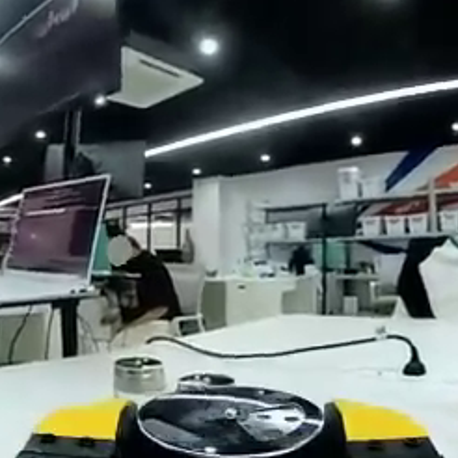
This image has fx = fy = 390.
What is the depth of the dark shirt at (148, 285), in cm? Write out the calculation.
True span ≈ 29.3 cm
Endpoints: (126, 287), (172, 283)
Span in pixels = √((172 - 126)² + (287 - 283)²) = 46 px
Depth = focal length · true span / span in pixels = 390 · 29.3 / 46 = 248.4 cm
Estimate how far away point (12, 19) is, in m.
2.549
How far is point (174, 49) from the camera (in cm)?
326.7
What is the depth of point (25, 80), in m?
0.862
